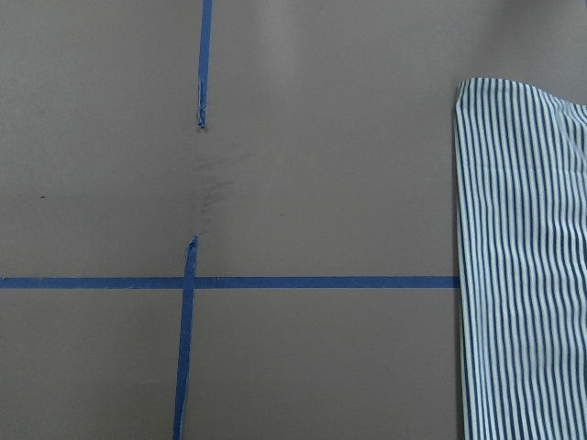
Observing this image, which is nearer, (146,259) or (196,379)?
(196,379)

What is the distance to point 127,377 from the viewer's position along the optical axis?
0.356 m

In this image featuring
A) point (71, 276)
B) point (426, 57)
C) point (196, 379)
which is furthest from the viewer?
point (426, 57)

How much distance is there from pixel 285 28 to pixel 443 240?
0.869 feet

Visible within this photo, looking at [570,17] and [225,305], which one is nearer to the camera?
[225,305]

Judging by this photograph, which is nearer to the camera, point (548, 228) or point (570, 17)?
point (548, 228)

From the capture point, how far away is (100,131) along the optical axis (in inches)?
16.39

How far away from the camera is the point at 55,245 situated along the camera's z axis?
38.8 centimetres

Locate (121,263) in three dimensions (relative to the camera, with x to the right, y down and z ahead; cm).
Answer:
(-15.4, 3.7, 38.1)

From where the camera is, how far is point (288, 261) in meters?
0.376

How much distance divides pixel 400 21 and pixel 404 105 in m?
0.097

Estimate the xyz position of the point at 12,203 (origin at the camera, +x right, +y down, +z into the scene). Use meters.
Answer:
(-0.265, -0.018, 0.400)

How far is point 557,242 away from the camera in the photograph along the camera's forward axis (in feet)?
1.215

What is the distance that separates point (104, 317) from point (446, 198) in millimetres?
320

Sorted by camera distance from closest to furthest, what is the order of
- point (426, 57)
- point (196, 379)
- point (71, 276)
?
1. point (196, 379)
2. point (71, 276)
3. point (426, 57)

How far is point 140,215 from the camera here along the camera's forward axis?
15.44 inches

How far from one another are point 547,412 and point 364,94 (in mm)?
316

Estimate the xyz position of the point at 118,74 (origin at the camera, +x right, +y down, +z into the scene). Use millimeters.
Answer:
(-178, -150, 432)

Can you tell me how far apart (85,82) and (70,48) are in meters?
0.048

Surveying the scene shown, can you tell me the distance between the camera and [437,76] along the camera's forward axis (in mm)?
419

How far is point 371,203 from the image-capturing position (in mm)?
387

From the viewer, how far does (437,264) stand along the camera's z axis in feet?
1.217

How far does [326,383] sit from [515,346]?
6.22 inches
